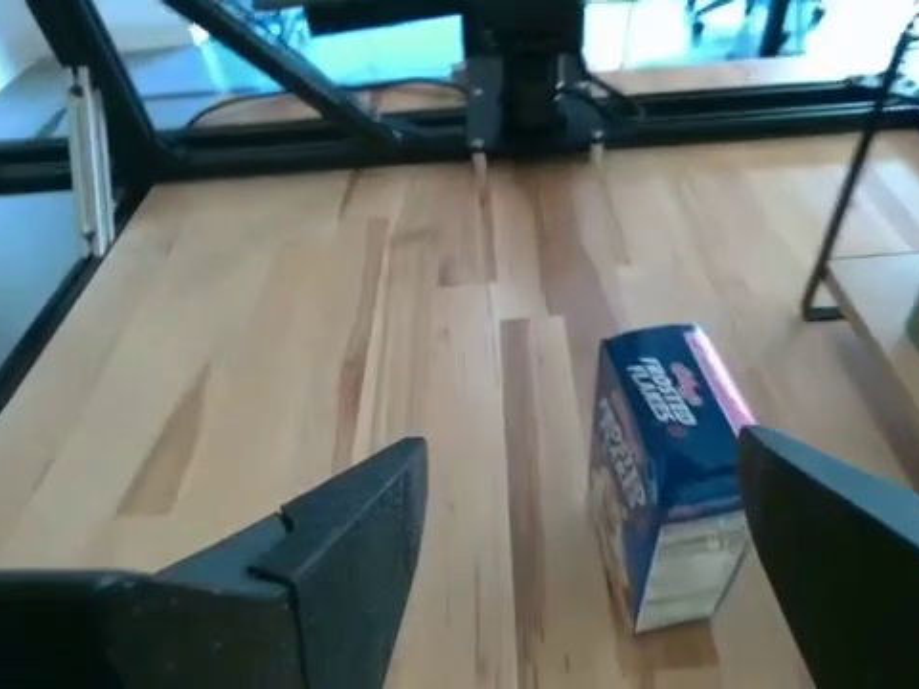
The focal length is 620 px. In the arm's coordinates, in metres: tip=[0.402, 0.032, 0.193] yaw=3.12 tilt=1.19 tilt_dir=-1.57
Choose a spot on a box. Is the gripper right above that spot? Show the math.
Box: pixel (671, 469)
Spot straight below the gripper: below the picture
Error right in the picture ≈ 0.032 m
Error up in the picture ≈ 0.051 m
Picture right, in the arm's axes = (cos(yaw), sin(yaw)) = (cos(3.12), sin(3.12)) = (-1.000, 0.022)
Picture up, in the arm's axes = (-sin(yaw), cos(yaw)) = (-0.022, -1.000)
Move = error right * picture right + error up * picture up = 0.032 * (-1.000, 0.022) + 0.051 * (-0.022, -1.000) = (-0.033, -0.050) m
New position = tip + move = (0.402, 0.032) + (-0.033, -0.050) = (0.369, -0.018) m
Distance to move = sqrt((-0.033)^2 + (-0.050)^2) = 0.060 m
Lined up (within 0.02 m)? 0.060 >= 0.02, so no
